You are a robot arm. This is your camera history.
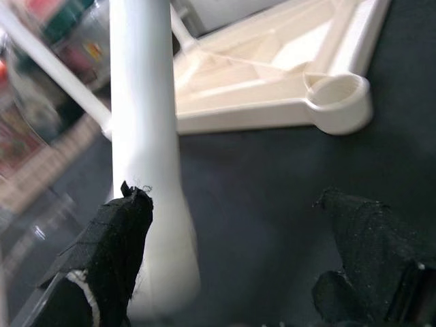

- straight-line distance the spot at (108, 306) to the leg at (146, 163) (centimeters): 8
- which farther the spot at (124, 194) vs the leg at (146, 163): leg at (146, 163)
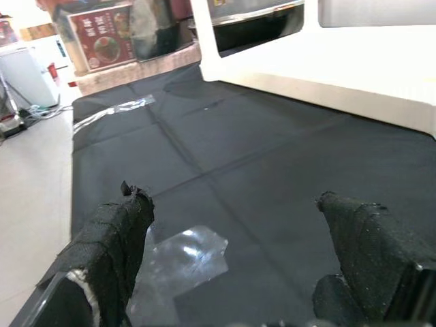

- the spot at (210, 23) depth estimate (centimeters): 57
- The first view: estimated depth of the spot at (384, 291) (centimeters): 7
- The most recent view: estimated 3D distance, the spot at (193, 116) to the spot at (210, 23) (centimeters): 24
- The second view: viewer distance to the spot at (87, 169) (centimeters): 38
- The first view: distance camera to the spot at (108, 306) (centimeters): 7
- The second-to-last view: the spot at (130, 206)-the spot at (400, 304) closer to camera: spot at (400, 304)
